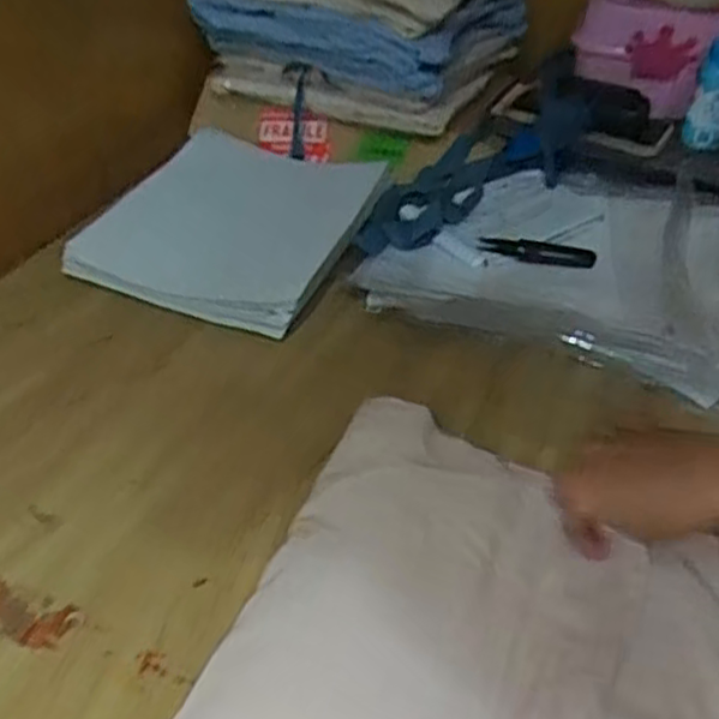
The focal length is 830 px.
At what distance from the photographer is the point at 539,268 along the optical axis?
71.0cm

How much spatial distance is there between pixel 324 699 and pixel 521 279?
1.366ft

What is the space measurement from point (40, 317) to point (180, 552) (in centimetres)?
26.5

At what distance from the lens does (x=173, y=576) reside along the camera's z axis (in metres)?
0.473

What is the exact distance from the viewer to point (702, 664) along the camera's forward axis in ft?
1.486

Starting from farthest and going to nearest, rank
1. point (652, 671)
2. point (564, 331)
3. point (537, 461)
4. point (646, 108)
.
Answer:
point (646, 108)
point (564, 331)
point (537, 461)
point (652, 671)

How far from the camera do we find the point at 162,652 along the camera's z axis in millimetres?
440

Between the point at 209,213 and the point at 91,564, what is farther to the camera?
the point at 209,213

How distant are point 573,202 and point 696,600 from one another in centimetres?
42.3

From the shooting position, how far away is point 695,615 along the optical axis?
0.476 meters

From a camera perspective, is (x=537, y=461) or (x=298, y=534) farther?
(x=537, y=461)

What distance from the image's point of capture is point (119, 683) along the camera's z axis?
1.400ft

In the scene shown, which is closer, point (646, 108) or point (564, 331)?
point (564, 331)

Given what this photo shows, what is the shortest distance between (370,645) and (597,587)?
0.151 m

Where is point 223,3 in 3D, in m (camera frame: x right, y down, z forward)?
(-0.136, -0.359, 0.827)

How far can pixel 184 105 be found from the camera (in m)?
0.856

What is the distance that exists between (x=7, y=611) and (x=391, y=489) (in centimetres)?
22.5

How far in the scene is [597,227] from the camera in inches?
29.82

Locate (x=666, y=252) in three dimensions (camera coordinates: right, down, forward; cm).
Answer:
(25.4, -8.8, 68.7)

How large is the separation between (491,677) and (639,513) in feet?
0.366

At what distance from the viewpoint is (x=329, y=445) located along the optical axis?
538 mm

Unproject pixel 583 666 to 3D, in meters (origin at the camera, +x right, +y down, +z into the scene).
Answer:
(0.118, 0.162, 0.438)

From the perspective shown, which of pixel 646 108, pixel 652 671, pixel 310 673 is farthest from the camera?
pixel 646 108
